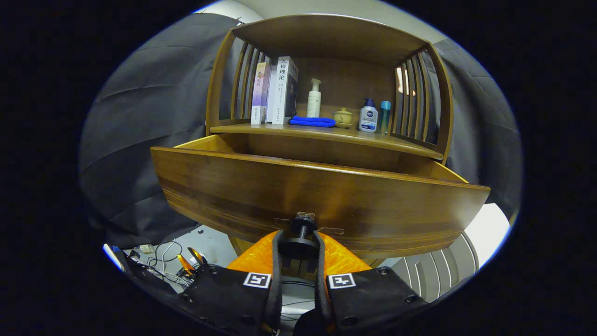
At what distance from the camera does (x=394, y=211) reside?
0.133 metres

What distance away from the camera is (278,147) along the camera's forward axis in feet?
1.466

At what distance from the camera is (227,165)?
0.459 ft

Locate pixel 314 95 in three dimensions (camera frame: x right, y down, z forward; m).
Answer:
(0.040, -0.302, 0.445)

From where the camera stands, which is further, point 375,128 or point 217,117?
point 375,128

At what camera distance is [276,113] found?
40.9cm

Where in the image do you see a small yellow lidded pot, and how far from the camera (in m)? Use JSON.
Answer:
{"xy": [343, 116], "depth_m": 0.464}

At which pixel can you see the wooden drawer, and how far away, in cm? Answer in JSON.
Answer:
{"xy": [317, 196], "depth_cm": 13.7}

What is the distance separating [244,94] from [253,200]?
1.392 feet

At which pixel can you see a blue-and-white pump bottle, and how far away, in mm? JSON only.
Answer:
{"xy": [368, 116], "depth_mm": 446}

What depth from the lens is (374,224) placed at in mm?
142

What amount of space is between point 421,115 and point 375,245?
0.410 metres

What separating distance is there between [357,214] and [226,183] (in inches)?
5.48

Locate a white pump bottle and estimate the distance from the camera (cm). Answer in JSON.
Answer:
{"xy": [314, 99], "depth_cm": 44.8}

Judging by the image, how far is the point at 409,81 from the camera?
0.309 metres

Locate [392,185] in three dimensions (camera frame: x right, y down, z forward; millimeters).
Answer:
(84, 11, 123)

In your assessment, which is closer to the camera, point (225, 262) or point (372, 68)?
point (372, 68)

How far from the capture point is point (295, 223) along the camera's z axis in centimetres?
14.0

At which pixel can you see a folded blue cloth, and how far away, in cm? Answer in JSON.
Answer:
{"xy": [312, 122], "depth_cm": 42.8}

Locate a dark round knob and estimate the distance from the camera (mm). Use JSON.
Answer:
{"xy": [299, 245], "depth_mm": 109}

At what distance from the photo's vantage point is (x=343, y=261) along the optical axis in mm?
88

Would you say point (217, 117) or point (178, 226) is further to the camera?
point (178, 226)

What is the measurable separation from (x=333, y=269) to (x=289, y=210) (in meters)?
0.081
